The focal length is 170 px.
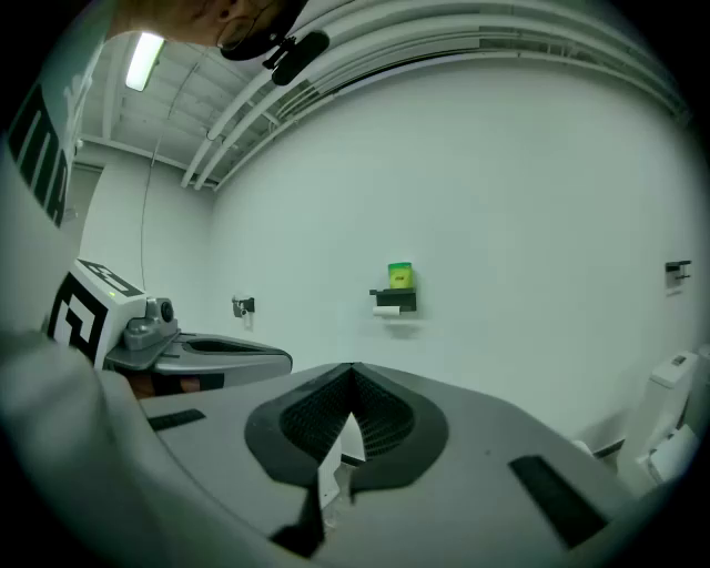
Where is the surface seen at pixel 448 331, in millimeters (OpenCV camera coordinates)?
(373, 199, 592)

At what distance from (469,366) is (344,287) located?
2.124 feet

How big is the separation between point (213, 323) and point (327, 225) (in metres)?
1.897

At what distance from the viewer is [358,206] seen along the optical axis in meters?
0.797

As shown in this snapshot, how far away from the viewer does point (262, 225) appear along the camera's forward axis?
1.188 meters

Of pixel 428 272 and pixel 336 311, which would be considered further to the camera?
pixel 336 311

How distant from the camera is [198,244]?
1.666 meters

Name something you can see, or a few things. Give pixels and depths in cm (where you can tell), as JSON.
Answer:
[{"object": "toilet paper holder", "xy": [395, 297]}, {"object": "green can", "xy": [399, 276], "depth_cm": 61.4}]

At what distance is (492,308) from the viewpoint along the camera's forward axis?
0.516 metres

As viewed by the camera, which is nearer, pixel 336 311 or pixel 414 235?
pixel 414 235

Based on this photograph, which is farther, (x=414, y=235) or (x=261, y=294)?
(x=261, y=294)

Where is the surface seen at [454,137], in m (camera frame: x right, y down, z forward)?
(0.472, -0.673, 0.572)

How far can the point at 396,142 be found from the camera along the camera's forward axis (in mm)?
708

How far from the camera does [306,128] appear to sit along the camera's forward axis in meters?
1.033

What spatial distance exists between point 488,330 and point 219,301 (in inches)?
88.00

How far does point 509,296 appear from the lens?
485mm

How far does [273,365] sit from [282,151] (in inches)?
64.33

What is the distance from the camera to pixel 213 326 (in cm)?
164.1
